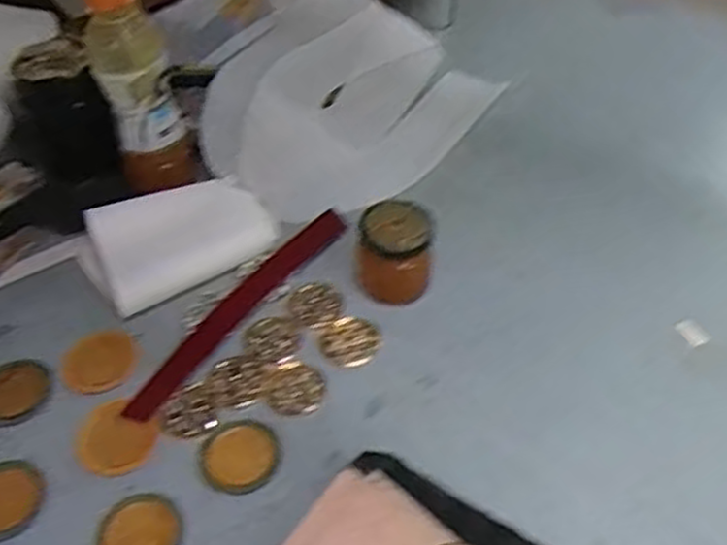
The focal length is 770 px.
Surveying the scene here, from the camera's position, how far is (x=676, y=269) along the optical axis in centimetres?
65.0

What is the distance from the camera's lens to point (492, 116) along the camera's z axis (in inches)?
30.41

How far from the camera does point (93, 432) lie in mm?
559

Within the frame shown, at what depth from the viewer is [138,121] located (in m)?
0.673

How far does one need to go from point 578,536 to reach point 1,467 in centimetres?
40.4

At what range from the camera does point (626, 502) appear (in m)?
0.511

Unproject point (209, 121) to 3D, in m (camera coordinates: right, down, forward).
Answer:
(-0.148, -0.145, 0.729)

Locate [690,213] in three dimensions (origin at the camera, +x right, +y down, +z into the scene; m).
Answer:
(0.291, -0.052, 0.701)

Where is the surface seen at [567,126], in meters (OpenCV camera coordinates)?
(0.202, -0.145, 0.776)

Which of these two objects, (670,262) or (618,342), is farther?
(670,262)

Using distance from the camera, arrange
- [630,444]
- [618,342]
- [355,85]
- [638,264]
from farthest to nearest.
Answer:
[355,85] → [638,264] → [618,342] → [630,444]

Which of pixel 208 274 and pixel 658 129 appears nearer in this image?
pixel 208 274

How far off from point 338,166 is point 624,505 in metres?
0.408

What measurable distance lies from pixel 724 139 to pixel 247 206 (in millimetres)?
470

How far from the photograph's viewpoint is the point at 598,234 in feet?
2.238

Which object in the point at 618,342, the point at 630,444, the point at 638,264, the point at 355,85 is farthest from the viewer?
the point at 355,85

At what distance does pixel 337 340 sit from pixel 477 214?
189 millimetres

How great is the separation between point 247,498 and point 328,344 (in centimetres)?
13.8

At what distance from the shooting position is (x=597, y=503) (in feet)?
1.684

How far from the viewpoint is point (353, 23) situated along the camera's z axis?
0.811m

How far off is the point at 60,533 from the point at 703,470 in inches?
16.92

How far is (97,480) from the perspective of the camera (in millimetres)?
532

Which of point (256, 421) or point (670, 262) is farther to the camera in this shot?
point (670, 262)
